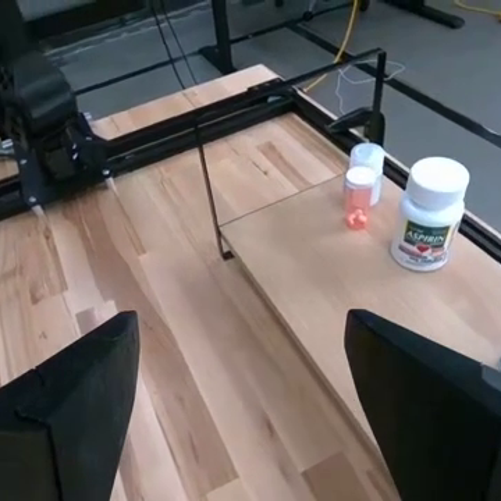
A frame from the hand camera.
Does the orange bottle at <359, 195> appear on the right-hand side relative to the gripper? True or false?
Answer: true
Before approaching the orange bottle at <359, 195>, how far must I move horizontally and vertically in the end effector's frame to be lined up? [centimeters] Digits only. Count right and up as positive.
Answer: 13.7, -4.9
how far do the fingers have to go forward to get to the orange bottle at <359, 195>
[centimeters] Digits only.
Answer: 33.5
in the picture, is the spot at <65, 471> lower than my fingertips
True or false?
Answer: true
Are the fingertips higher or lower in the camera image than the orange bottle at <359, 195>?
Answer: lower
